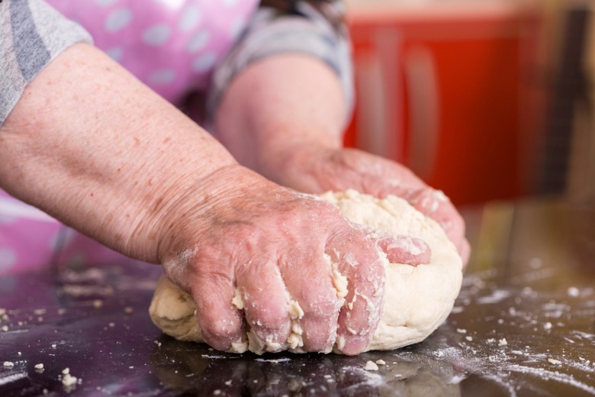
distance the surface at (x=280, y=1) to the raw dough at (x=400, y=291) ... 417 millimetres
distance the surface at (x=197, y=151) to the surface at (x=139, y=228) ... 59 millimetres
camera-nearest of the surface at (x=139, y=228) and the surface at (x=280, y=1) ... The surface at (x=139, y=228)
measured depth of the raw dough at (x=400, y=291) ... 670 millimetres
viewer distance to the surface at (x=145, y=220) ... 671 millimetres
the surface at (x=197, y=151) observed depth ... 676 millimetres
